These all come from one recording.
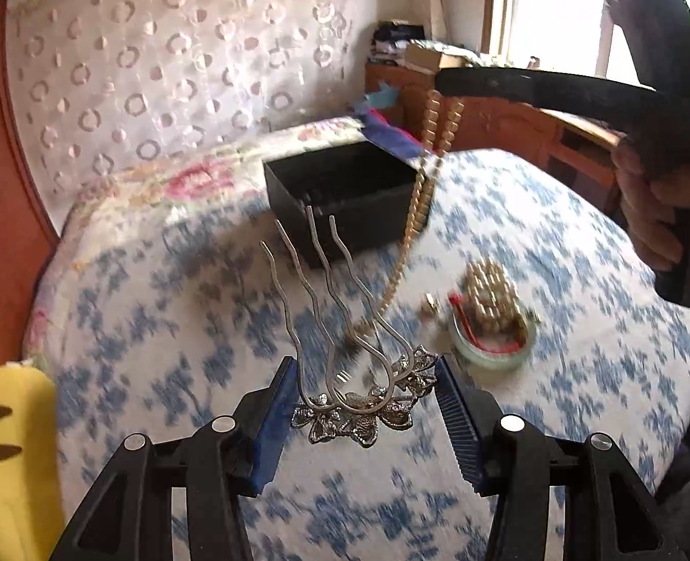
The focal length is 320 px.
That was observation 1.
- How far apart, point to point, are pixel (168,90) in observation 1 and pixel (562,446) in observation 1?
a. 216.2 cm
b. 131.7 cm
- a. 216.2 cm
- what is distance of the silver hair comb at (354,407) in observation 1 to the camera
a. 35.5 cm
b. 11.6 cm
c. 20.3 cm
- b. 11.6 cm
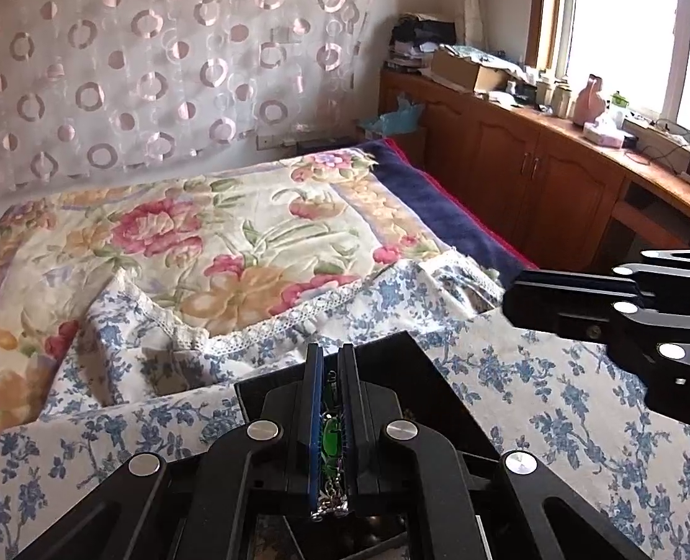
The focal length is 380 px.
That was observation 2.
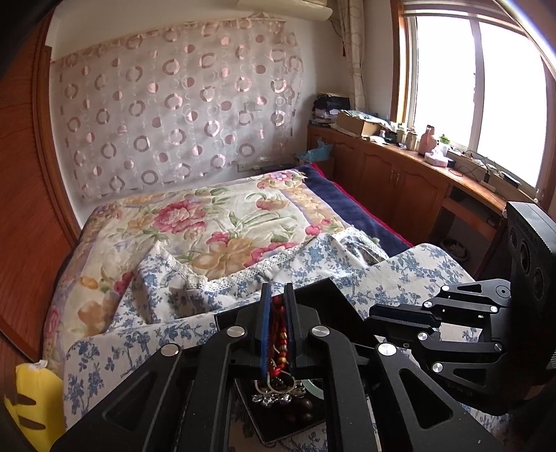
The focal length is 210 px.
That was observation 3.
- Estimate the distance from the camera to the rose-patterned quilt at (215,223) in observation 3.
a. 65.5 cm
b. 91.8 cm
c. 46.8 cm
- b. 91.8 cm
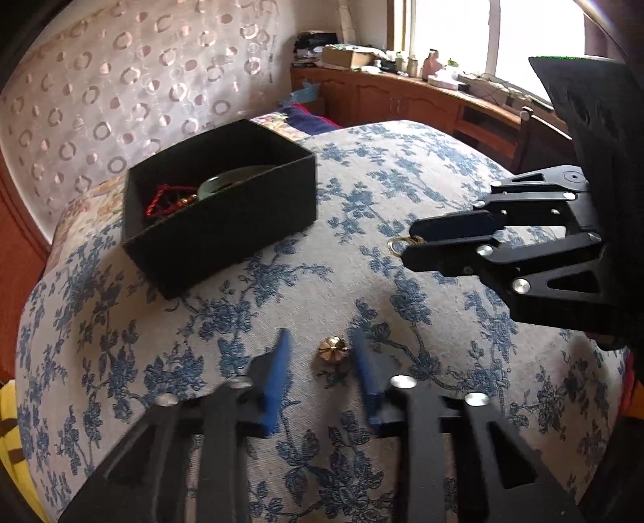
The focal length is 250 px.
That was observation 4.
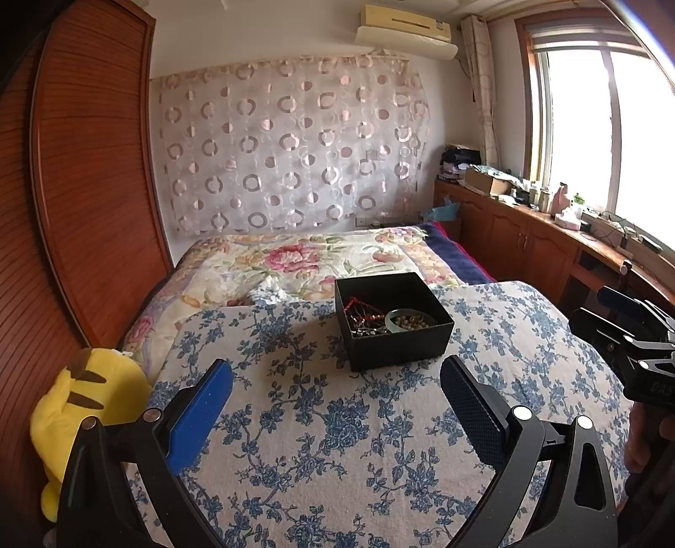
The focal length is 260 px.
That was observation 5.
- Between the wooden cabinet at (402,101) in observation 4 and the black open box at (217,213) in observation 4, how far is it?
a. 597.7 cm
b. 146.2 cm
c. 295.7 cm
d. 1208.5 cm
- b. 146.2 cm
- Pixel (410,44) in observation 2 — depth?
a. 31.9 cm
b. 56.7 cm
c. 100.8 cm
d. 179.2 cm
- d. 179.2 cm
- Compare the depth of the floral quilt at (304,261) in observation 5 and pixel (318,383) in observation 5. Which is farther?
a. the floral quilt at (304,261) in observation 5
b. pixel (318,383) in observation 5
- a. the floral quilt at (304,261) in observation 5
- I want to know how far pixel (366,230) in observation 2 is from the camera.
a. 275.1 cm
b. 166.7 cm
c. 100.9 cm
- c. 100.9 cm
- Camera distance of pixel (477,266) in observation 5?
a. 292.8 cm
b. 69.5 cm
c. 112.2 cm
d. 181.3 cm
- c. 112.2 cm
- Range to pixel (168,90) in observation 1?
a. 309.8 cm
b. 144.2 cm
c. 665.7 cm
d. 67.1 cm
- b. 144.2 cm
